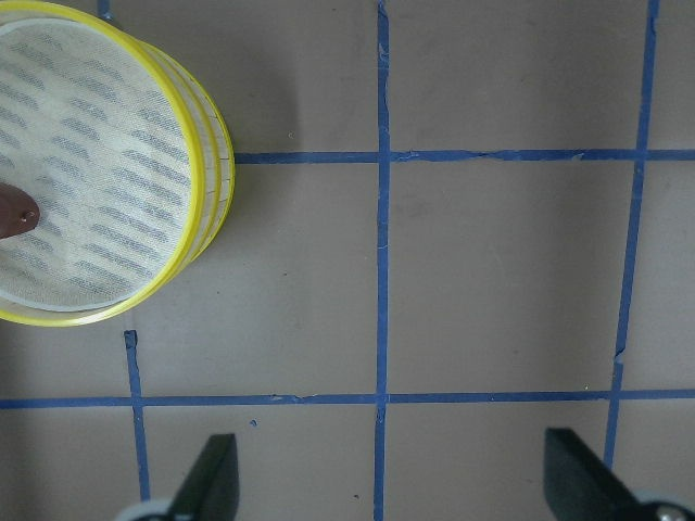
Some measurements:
[INFO] d(the point at (104,129), the point at (175,54)) (inches): 4.5
[INFO] depth of the point at (60,101) (inches): 14.4
[INFO] 3D dist the point at (161,497) to the point at (557,227) (inches): 19.0
[INFO] depth reading for the point at (558,53) (inches): 17.3
[INFO] depth reading for the point at (615,302) (inches): 19.2
